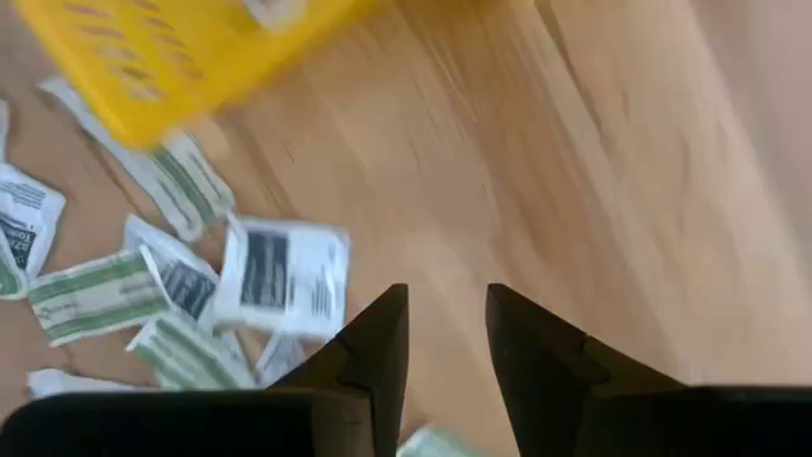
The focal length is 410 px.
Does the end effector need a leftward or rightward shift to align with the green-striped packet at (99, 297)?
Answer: left
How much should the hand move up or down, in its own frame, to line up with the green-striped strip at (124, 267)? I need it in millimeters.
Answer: down by 27 mm
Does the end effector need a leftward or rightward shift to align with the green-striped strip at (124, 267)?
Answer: left
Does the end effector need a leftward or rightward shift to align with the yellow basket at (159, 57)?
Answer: left
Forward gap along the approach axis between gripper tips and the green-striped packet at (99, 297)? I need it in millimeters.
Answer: 73 mm
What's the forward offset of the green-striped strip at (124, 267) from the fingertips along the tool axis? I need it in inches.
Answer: 2.9 in
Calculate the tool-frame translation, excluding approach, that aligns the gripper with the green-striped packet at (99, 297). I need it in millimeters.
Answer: left by 160 mm, then down by 42 mm
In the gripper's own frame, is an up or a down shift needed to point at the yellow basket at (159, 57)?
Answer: up
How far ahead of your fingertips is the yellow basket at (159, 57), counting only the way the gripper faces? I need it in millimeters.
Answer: 58 mm
